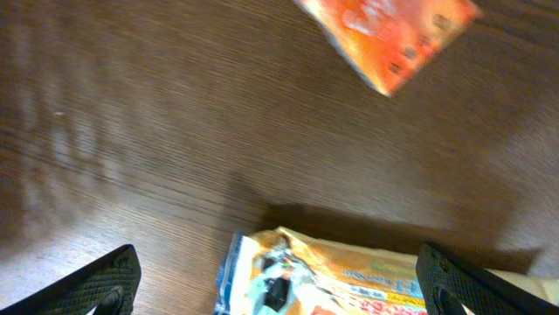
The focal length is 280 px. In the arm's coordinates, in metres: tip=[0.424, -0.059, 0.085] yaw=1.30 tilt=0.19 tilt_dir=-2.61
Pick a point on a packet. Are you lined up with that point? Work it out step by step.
Packet: at (389, 34)
Going straight down, the gripper lands at: (298, 165)
Error right in the picture: about 0.040 m
Error up in the picture: about 0.073 m
Picture right, in the arm's axes = (cos(yaw), sin(yaw)) = (cos(1.30), sin(1.30)) = (0.267, 0.964)
Picture up, in the arm's axes = (-sin(yaw), cos(yaw)) = (-0.964, 0.267)
Move = error right * picture right + error up * picture up = 0.040 * (0.267, 0.964) + 0.073 * (-0.964, 0.267) = (-0.060, 0.058) m
Target = tip + move = (0.424, -0.059) + (-0.060, 0.058) = (0.364, -0.001) m
Length of the move = sqrt((-0.060)^2 + 0.058^2) = 0.083 m
Lined up (within 0.02 m)? 0.083 >= 0.02, so no
